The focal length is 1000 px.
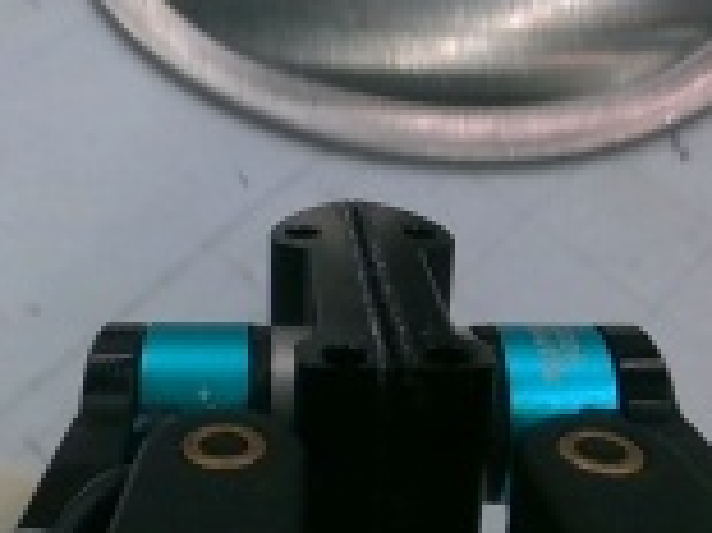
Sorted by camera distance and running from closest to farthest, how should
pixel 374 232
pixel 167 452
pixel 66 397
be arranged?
pixel 167 452
pixel 374 232
pixel 66 397

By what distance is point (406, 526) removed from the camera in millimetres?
78

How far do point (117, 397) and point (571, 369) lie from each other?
1.44 inches

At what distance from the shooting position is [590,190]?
0.17 metres

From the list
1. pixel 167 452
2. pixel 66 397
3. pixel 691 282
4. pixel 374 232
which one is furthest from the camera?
pixel 691 282

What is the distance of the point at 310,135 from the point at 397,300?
8.4 cm

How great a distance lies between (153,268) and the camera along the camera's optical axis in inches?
5.84

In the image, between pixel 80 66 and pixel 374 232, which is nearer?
pixel 374 232

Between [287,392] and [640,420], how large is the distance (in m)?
0.03

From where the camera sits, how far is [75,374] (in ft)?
0.45

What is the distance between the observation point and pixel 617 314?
0.498 feet

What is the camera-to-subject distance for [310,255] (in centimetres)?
9.1

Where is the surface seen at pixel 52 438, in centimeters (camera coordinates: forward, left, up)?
(13.2, 4.1, -2.3)

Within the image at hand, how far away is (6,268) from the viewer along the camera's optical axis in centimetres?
14.6

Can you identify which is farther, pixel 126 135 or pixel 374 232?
pixel 126 135

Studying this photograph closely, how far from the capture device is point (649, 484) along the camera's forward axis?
0.07m

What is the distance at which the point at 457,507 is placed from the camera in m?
0.08

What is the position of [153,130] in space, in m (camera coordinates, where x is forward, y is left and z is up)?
(0.163, 0.034, 0.023)

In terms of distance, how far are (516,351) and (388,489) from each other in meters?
0.02

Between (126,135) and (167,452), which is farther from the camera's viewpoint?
(126,135)

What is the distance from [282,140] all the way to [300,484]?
0.345ft

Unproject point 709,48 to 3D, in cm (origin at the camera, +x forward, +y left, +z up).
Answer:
(18.0, -6.1, 3.8)
